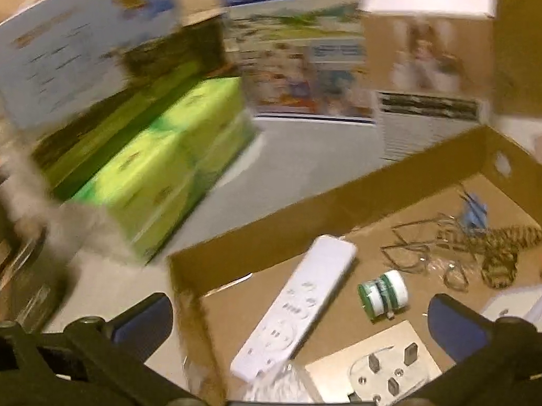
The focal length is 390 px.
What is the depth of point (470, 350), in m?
0.10
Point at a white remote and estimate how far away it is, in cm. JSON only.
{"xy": [296, 304], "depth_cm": 31.2}
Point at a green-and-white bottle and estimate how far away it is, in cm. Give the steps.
Position in the image: (382, 291)
Opposite edges: (362, 307), (405, 286)
Size in pixels = √((405 - 362)² + (307 - 286)²) = 48 px
Actual size ≈ 3.7 cm
Depth = focal length · actual size / size in pixels = 390 · 3.7 / 48 = 30.1 cm
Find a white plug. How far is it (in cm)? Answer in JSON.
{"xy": [384, 374], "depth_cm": 23.7}
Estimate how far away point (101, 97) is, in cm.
38.7
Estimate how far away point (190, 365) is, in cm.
23.7
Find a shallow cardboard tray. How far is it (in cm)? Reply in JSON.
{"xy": [259, 231], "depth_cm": 33.9}
